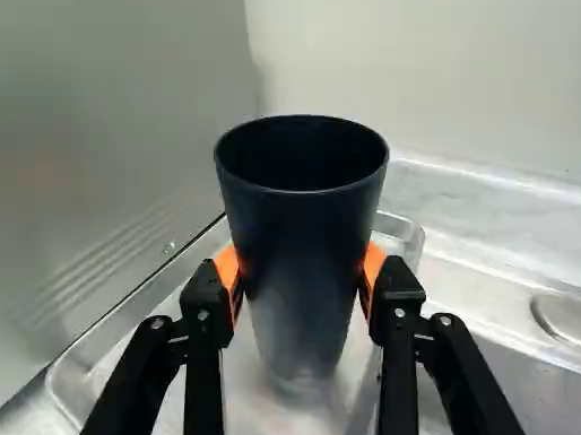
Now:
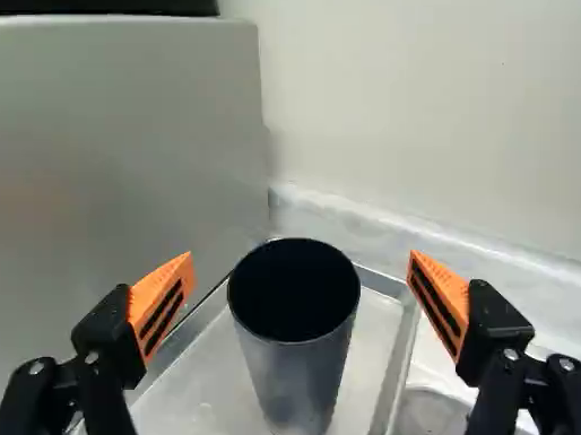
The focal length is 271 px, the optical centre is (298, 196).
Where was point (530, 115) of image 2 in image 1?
[548, 13]
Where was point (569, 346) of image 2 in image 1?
[580, 275]
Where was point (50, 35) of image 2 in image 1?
out of view
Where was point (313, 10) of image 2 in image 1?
out of view
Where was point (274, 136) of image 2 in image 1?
[262, 71]
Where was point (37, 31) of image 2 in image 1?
out of view
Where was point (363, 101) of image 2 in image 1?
[359, 15]
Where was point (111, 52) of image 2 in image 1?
out of view
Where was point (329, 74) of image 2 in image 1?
out of view
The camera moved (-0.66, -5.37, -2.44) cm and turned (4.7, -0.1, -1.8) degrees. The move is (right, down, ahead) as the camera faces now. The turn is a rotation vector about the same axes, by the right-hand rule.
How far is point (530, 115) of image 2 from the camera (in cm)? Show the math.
Match in image 1: (548, 13)
Lens distortion: too large to triangulate
Estimated depth ≈ 26.5 cm
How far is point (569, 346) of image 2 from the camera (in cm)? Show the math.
Match in image 1: (580, 275)
Lens distortion: too large to triangulate
Estimated depth ≈ 30.9 cm
